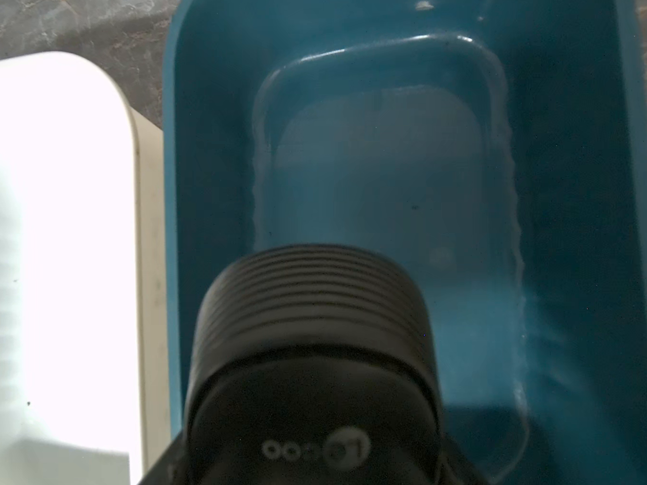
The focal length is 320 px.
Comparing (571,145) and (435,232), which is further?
(435,232)

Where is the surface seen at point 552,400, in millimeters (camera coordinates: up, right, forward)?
(-63, 98, 140)

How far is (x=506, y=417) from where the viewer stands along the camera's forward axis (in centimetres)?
15.7

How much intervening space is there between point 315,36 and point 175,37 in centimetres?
7.1

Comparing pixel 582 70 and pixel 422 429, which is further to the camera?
pixel 582 70

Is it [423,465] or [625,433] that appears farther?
[625,433]

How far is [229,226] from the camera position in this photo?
16.0cm

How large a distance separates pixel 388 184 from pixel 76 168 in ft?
0.636

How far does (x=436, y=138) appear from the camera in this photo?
169 millimetres

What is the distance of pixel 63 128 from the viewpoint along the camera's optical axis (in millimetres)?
172

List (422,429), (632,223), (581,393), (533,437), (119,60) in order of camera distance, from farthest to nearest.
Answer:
(119,60) → (533,437) → (581,393) → (632,223) → (422,429)

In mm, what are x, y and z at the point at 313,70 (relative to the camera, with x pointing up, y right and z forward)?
(89, -6, 179)

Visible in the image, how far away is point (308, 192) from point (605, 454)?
156mm

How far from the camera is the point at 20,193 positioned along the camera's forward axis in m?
0.206

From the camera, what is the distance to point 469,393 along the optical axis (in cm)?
16.0

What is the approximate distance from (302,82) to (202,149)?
7.4 cm

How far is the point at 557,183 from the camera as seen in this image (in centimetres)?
13.5

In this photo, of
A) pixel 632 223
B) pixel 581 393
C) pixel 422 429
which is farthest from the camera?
pixel 581 393

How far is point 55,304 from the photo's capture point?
0.204 meters

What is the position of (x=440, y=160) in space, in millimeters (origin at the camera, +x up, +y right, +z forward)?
(39, 60, 168)

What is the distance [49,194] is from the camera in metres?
0.206

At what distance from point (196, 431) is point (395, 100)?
0.165 metres

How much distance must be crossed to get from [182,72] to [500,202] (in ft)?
0.511
